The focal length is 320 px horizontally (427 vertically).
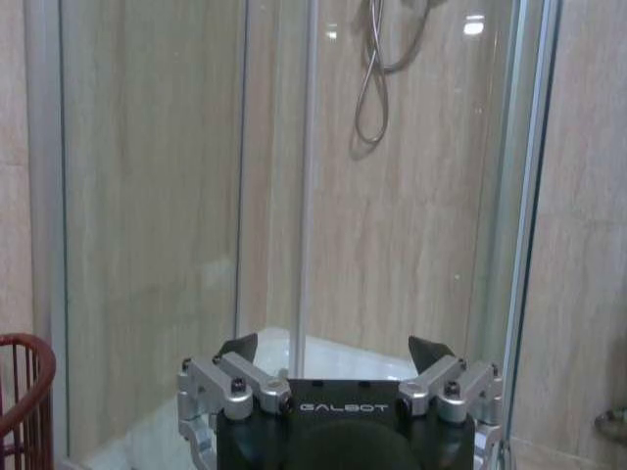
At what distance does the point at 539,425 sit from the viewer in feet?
3.534

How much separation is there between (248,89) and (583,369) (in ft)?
4.249

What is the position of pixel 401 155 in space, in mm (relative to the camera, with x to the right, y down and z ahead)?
(294, -221, 1160)

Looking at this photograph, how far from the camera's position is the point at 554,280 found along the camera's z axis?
1046 millimetres

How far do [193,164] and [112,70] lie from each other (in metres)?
0.244

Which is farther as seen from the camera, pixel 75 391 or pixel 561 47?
pixel 561 47

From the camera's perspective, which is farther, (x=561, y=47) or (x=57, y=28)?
(x=561, y=47)

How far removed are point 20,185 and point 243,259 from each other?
680 millimetres

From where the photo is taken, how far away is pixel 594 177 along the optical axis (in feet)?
3.290

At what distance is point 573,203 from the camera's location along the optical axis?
3.349 ft

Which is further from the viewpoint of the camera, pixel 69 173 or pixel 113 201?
pixel 113 201

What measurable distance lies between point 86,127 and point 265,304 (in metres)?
0.860

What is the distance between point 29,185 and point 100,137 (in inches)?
4.83

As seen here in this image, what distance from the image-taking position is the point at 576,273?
3.369 feet

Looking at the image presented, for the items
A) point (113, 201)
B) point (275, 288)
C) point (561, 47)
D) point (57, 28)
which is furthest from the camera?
point (275, 288)

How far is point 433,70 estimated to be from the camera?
1.117 m

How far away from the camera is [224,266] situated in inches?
40.70

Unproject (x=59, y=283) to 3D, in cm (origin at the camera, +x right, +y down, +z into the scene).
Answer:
(-45.1, 6.1, 55.4)

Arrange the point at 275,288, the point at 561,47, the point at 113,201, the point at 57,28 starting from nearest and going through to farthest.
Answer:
the point at 57,28, the point at 113,201, the point at 561,47, the point at 275,288

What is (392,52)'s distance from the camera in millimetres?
1153

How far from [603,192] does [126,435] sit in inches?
54.50

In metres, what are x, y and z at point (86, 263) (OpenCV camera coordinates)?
(-0.422, 0.037, 0.580)

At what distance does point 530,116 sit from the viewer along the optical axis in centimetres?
68.6
